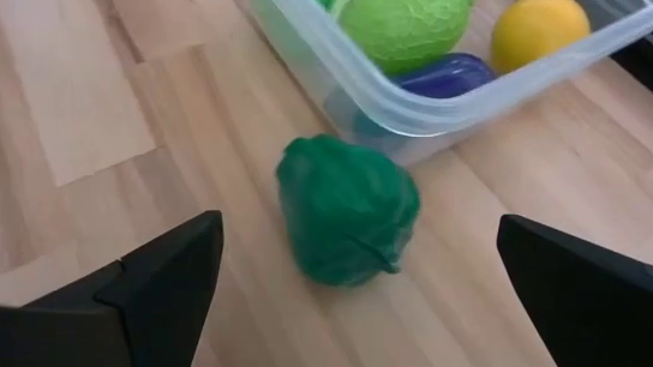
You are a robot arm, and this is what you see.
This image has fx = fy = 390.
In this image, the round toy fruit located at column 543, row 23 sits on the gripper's right.
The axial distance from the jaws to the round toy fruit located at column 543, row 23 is 0.099 metres.
